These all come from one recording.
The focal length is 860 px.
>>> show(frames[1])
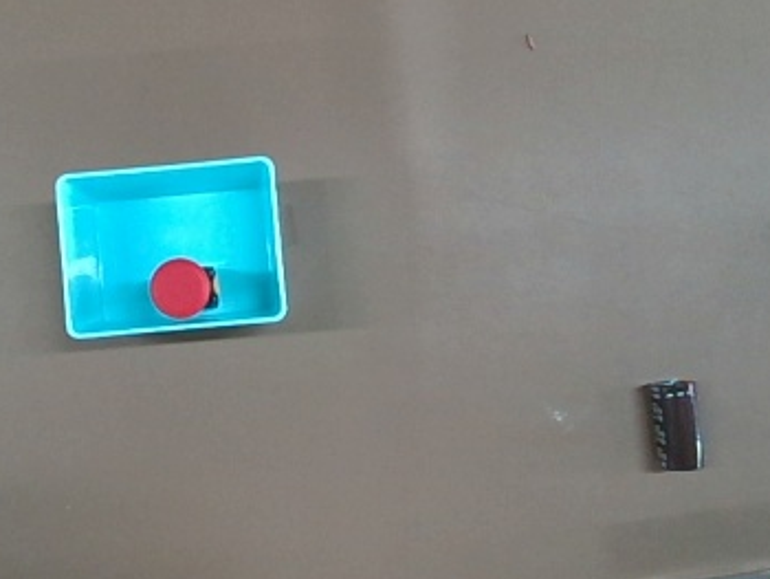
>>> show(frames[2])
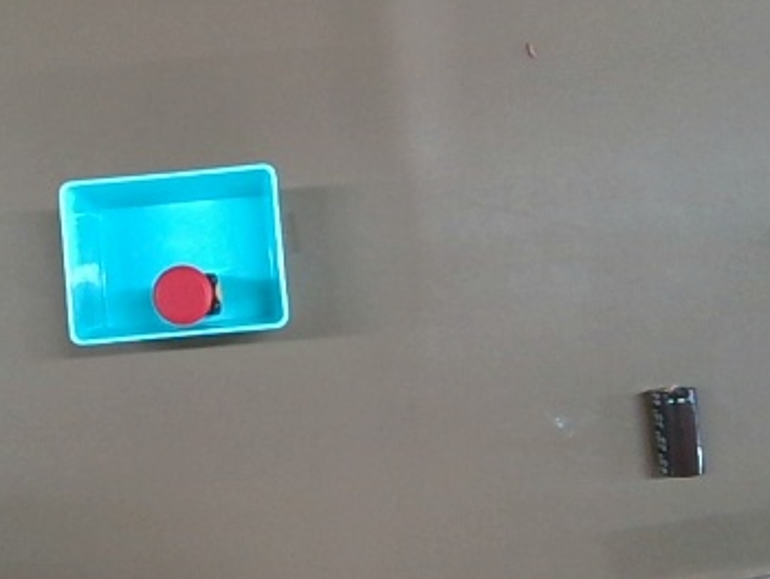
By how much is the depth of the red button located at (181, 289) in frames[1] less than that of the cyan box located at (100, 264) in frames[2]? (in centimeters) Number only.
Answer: 8.6
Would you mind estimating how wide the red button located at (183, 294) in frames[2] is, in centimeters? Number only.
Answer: 4.2
